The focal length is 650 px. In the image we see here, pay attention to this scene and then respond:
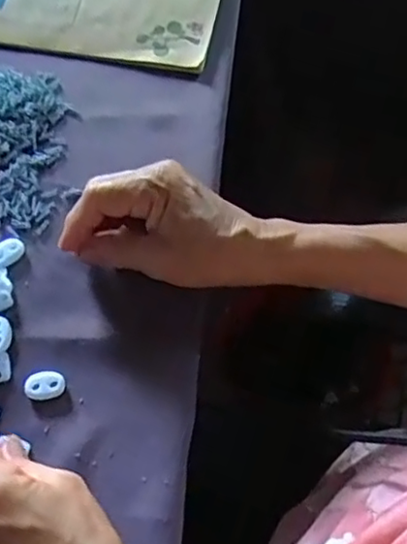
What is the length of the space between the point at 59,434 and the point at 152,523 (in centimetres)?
7.2

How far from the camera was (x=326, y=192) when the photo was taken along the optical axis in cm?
93.3

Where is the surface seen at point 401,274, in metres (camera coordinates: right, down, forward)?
(0.112, 0.002, 0.371)

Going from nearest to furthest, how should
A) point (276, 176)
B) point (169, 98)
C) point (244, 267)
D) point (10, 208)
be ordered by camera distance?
point (244, 267) → point (10, 208) → point (169, 98) → point (276, 176)

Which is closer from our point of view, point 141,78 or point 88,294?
point 88,294

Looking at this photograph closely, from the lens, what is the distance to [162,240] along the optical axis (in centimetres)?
37.2

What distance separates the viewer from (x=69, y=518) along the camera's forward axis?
0.281m

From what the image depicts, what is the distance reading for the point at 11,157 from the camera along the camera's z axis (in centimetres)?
45.3

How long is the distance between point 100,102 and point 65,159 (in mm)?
57

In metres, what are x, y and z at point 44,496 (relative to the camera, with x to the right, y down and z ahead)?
(-0.071, 0.100, 0.284)

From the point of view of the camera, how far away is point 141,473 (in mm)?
347

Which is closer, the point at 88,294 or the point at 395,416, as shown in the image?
the point at 88,294

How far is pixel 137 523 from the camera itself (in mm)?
333

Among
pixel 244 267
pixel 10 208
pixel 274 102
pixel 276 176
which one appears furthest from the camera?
pixel 276 176

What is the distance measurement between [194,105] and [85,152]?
0.088m

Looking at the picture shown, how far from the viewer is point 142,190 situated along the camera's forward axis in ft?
1.195

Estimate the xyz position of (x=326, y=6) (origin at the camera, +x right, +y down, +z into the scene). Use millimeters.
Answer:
(121, -262, 656)

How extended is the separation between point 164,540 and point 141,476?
1.40 inches

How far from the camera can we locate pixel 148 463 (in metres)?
0.350

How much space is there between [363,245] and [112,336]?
0.512 ft

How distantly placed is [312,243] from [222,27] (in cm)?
24.0

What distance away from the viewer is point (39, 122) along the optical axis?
470mm

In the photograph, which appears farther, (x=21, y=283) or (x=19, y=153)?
(x=19, y=153)
